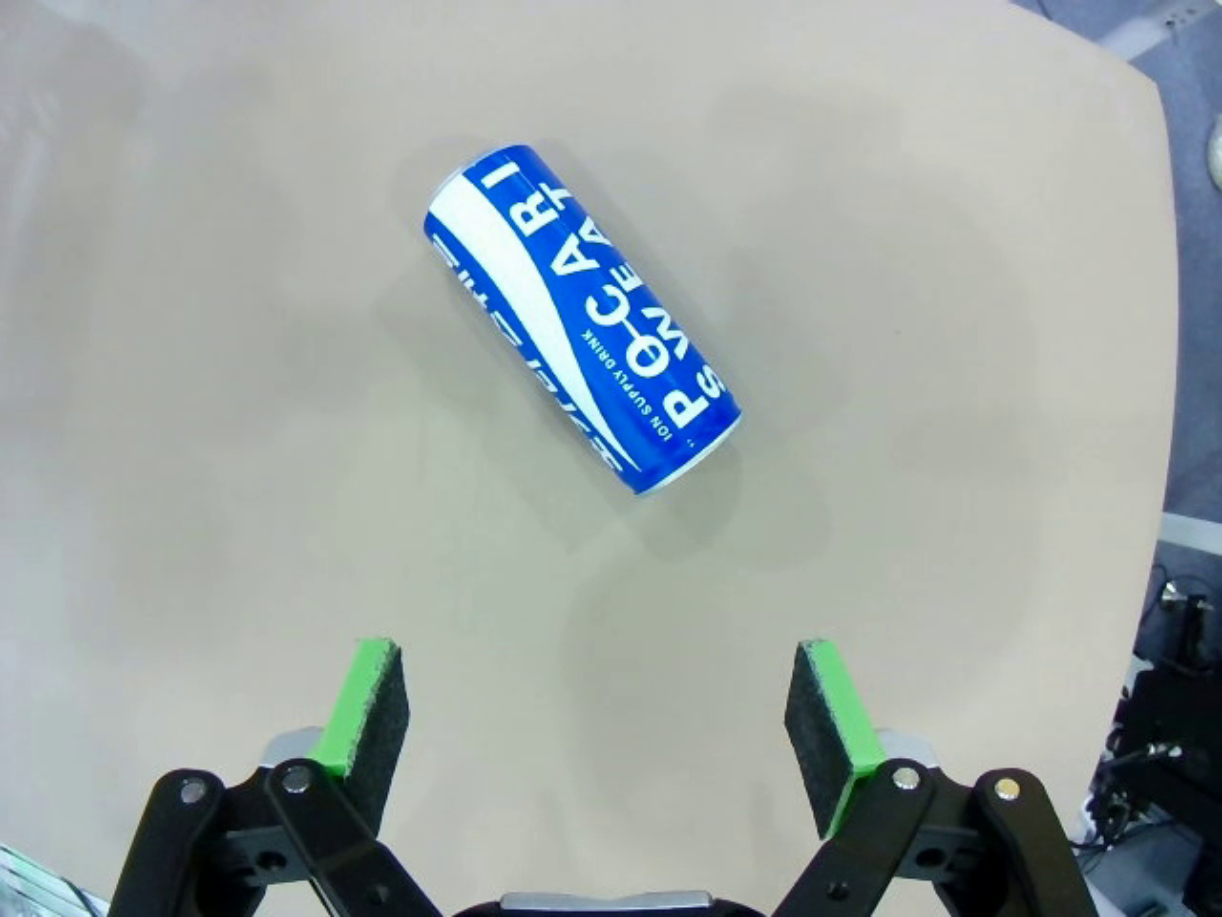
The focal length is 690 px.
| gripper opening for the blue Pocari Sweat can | 4.8 centimetres |
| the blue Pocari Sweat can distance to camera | 22.5 centimetres |
